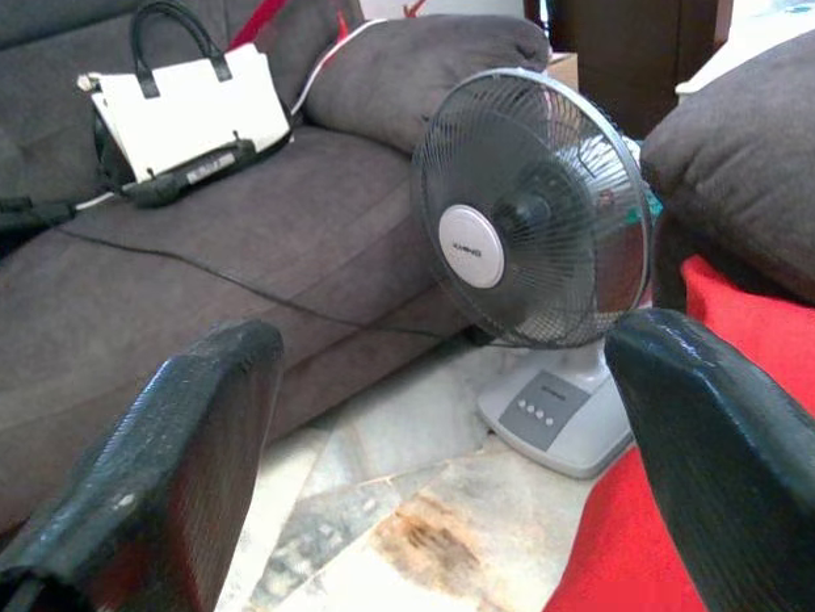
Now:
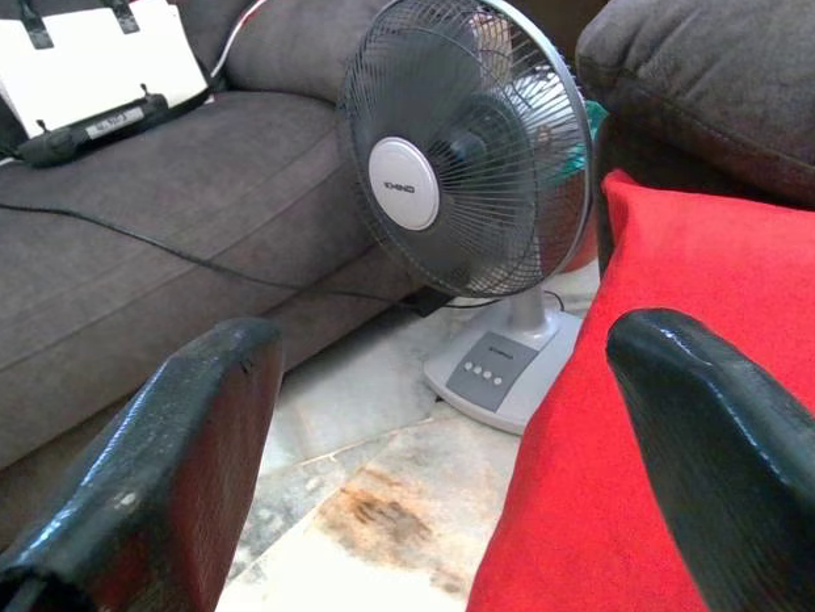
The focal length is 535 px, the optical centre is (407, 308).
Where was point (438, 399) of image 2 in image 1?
[491, 432]
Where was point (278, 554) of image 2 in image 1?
[336, 569]
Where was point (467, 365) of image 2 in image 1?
[521, 403]
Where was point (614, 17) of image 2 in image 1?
[676, 134]
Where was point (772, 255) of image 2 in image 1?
[809, 381]
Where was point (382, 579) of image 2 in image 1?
[432, 603]
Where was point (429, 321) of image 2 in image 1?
[485, 351]
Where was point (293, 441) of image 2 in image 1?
[352, 462]
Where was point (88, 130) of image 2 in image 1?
[188, 176]
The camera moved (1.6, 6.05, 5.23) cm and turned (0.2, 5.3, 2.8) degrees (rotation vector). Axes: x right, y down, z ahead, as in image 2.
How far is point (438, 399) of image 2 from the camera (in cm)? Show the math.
Match in image 1: (491, 432)
Lens distortion: small
With the camera's turn undone = (491, 432) rotated by (-0.2, -5.3, -2.8) degrees = (447, 430)
Disparity in y = 430 - 399 = 31 px
Pixels from centre = 430 - 308 = 122 px
Depth = (focal length * move down - pixels from centre * move ahead) / disparity = (535 * 6.05 - 122 * 5.23) / 31 = (3236.75 - 638.06) / 31 = 2598.69 / 31 = 83.8 cm
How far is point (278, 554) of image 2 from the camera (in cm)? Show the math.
Match in image 1: (336, 569)
Lens distortion: small
With the camera's turn undone = (336, 569) rotated by (-0.2, -5.3, -2.8) degrees = (298, 580)
Disparity in y = 580 - 554 = 26 px
Pixels from centre = 580 - 308 = 272 px
Depth = (focal length * move down - pixels from centre * move ahead) / disparity = (535 * 6.05 - 272 * 5.23) / 26 = (3236.75 - 1422.56) / 26 = 1814.19 / 26 = 69.8 cm
